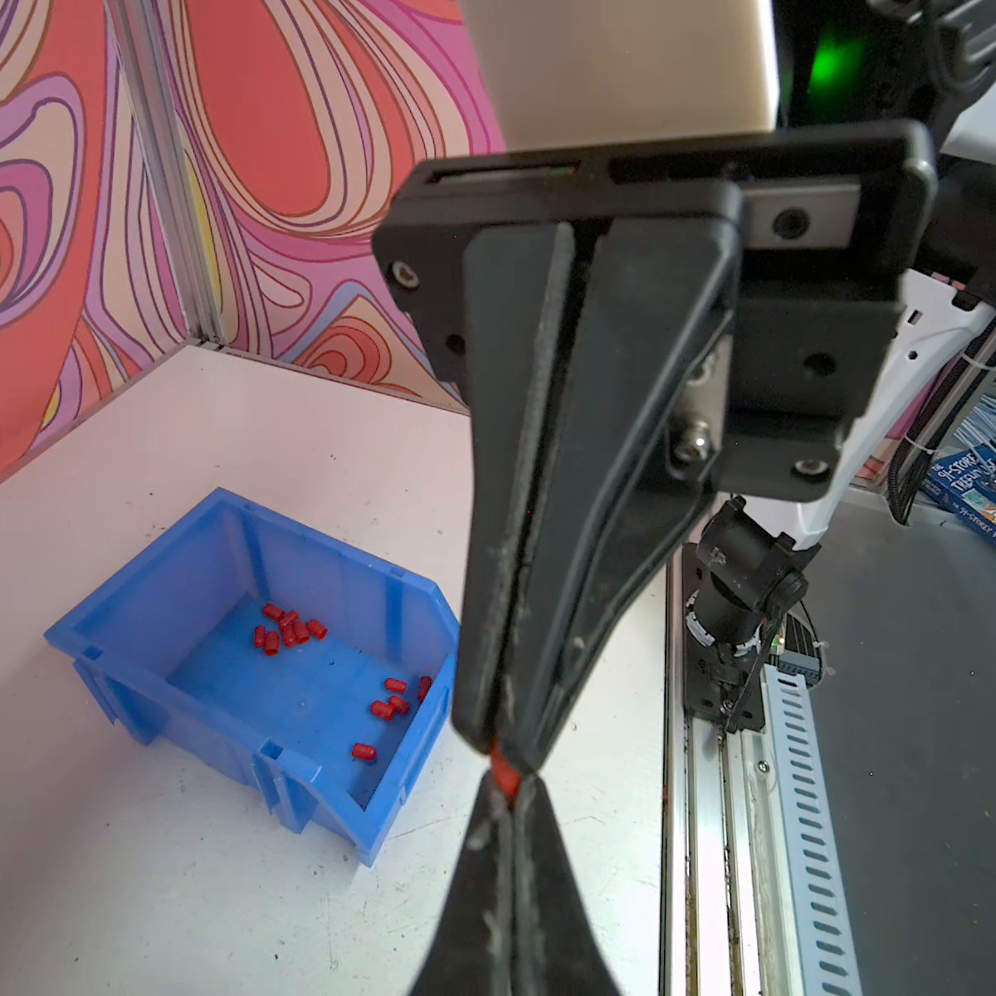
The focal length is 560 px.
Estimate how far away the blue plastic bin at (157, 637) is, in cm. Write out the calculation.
Physical span ≈ 25.3 cm
Edges: (114, 575), (433, 743)
Apparent span = √((433 − 114)² + (743 − 575)²) = 361 px
Depth = focal length × physical span ÷ apparent span = 560 × 25.3 ÷ 361 = 39.2 cm
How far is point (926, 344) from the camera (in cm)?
36.7
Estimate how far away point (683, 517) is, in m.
0.114
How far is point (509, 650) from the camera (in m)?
0.083
